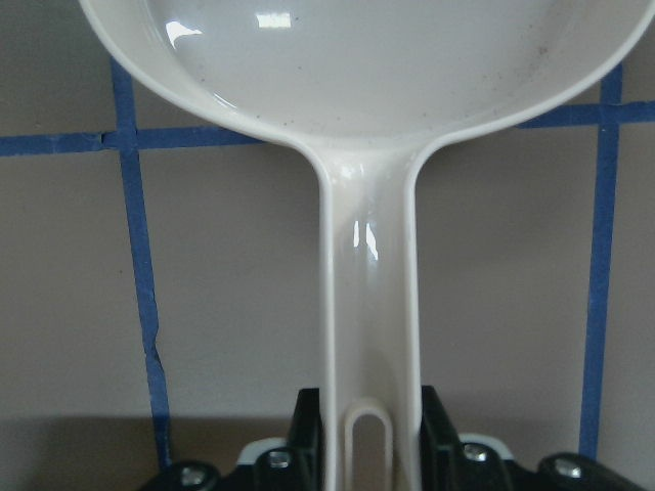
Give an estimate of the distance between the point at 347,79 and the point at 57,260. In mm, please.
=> Roughly 180 millimeters.
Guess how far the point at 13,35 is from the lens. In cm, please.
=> It's 23.5 centimeters away.
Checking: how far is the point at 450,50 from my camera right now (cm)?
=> 20.8 centimeters or so.
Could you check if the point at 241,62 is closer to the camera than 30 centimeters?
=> Yes
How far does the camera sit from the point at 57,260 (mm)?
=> The point at 57,260 sits about 255 millimeters away.
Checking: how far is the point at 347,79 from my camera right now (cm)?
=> Its depth is about 21.1 centimeters.
